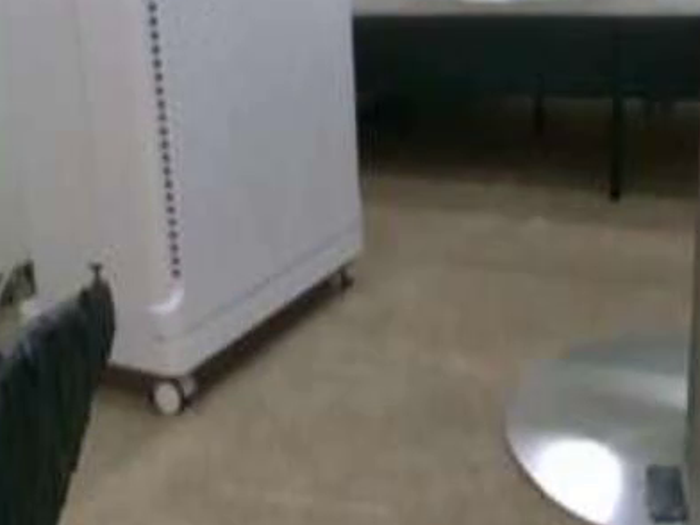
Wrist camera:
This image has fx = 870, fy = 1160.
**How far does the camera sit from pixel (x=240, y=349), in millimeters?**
1464

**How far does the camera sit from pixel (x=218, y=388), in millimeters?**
1339

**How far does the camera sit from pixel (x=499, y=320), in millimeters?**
1509

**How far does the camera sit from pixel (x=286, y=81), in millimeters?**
1417

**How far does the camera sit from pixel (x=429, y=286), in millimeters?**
1663

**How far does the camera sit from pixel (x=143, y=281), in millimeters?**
1236

